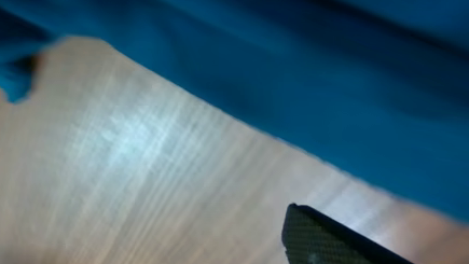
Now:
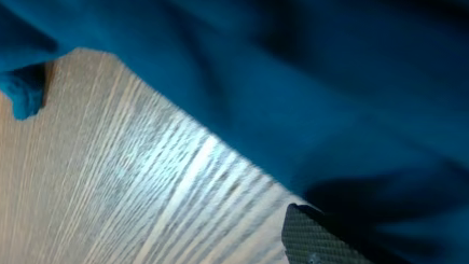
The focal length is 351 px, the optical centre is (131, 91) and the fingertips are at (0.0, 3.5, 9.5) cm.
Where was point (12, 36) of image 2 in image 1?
[8, 32]
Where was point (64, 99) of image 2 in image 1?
[53, 82]
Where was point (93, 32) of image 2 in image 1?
[83, 24]
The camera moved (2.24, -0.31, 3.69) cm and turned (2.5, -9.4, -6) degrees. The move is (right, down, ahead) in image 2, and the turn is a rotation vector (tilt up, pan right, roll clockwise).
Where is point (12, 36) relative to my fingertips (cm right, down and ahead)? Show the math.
Same point in image 1: (8, 32)
Lens distortion: small
With the camera's turn undone = (8, 32) rotated by (-2.5, 9.4, 6) degrees = (76, 41)
Disparity in x = 76 - 12 = 64 px
Pixels from centre = 76 - 131 = -55 px
Depth = (focal length · move right - pixels from centre · move ahead) / disparity = (351 · 2.24 - (-55) · 3.69) / 64 = (786.24 - (-202.95)) / 64 = 989.19 / 64 = 15.5 cm
Right of the camera = (x - centre x) · depth / focal length = (12 - 131) · 15.5 / 351 = -5.3 cm
Down from the camera = (y - centre y) · depth / focal length = (36 - 91) · 15.5 / 351 = -2.4 cm
Offset = (right, down, depth) - fingertips = (-5.3, -2.4, 15.5) - (0.0, 3.5, 9.5) = (-5.3, -5.9, 6.0) cm
If I closed now, would that point be between the fingertips? no
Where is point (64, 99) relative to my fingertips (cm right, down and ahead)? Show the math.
Same point in image 1: (53, 82)
Lens distortion: small
With the camera's turn undone = (53, 82) rotated by (-2.5, 9.4, 6) degrees = (112, 92)
Disparity in x = 112 - 64 = 48 px
Pixels from centre = 112 - 131 = -19 px
Depth = (focal length · move right - pixels from centre · move ahead) / disparity = (351 · 2.24 - (-19) · 3.69) / 48 = (786.24 - (-70.11)) / 48 = 856.35 / 48 = 17.8 cm
Right of the camera = (x - centre x) · depth / focal length = (64 - 131) · 17.8 / 351 = -3.4 cm
Down from the camera = (y - centre y) · depth / focal length = (99 - 91) · 17.8 / 351 = 0.4 cm
Offset = (right, down, depth) - fingertips = (-3.4, 0.4, 17.8) - (0.0, 3.5, 9.5) = (-3.4, -3.1, 8.3) cm
If I closed now, would that point be between the fingertips? no
